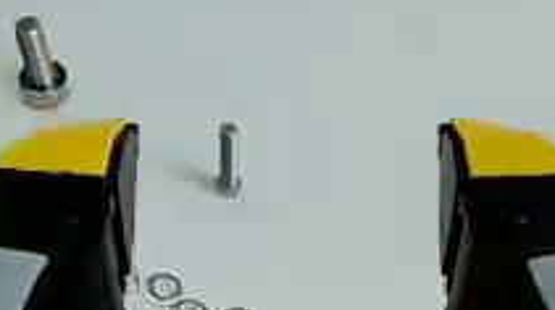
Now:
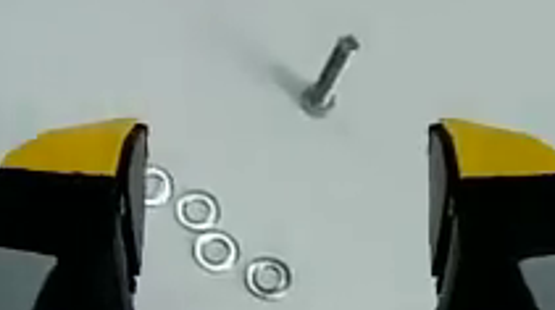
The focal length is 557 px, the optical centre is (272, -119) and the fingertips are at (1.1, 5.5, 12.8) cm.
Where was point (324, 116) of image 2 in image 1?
[238, 196]
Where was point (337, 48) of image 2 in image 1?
[222, 135]
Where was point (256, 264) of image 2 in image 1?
out of view
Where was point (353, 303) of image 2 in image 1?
out of view
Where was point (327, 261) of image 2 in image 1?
[281, 300]
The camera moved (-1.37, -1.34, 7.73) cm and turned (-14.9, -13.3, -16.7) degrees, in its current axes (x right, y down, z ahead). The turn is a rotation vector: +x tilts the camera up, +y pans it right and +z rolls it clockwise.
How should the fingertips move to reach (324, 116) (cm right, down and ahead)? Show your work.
In image 1: (238, 196)
Lens distortion: too large to triangulate
Depth ≈ 25.8 cm
Right of the camera ≈ 2.6 cm
Down from the camera ≈ 11.7 cm
From the fingertips = (right, down, depth) - fingertips = (2.6, 11.7, 25.8) - (1.1, 5.5, 12.8) = (1.5, 6.2, 13.0) cm
Between the fingers? no
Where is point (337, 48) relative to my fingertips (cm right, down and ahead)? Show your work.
In image 1: (222, 135)
Lens distortion: too large to triangulate
Depth ≈ 22.6 cm
Right of the camera ≈ 2.7 cm
Down from the camera ≈ 7.1 cm
From the fingertips = (right, down, depth) - fingertips = (2.7, 7.1, 22.6) - (1.1, 5.5, 12.8) = (1.6, 1.6, 9.8) cm
Between the fingers? no
